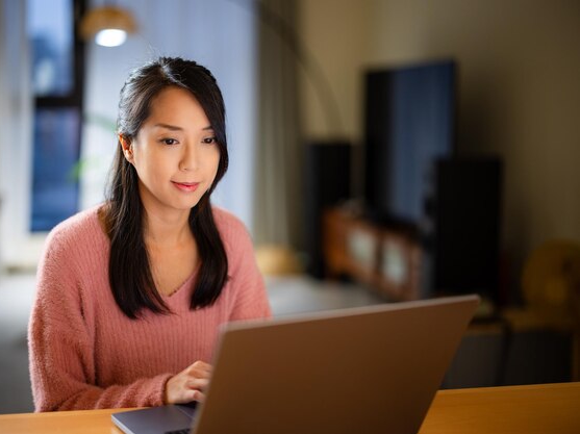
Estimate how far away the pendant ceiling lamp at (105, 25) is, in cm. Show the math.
Opposite edges: (79, 25), (138, 25)
True size ≈ 31.3 cm
Size in pixels = 138 − 79 = 59 px
Focal length ≈ 770 px
Depth = focal length × true size / size in pixels = 770 × 31.3 / 59 = 408.5 cm
